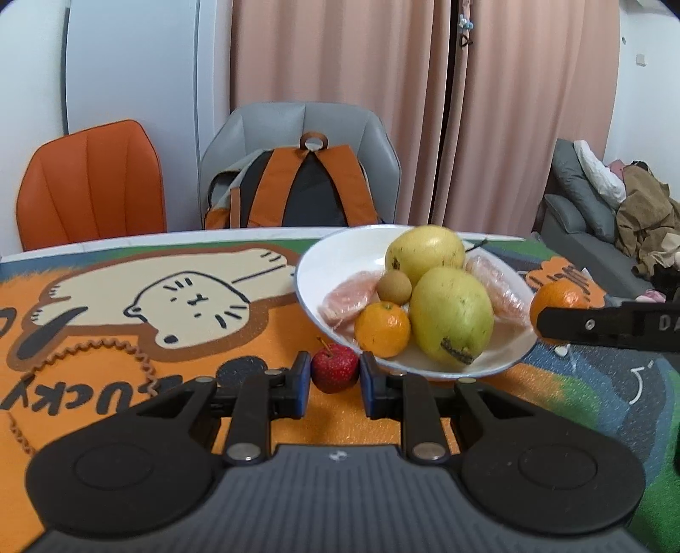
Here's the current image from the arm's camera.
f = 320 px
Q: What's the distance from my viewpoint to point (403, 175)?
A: Approximately 144.9 centimeters.
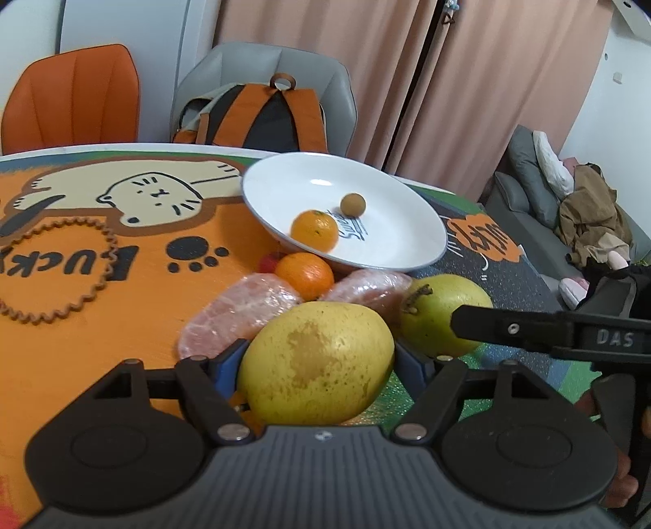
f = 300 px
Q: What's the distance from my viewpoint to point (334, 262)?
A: Approximately 21.1 centimeters.
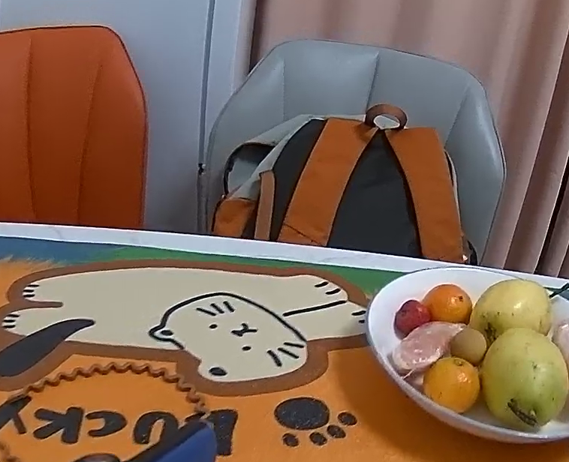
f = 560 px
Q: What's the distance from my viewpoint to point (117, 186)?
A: Approximately 101.7 centimeters.
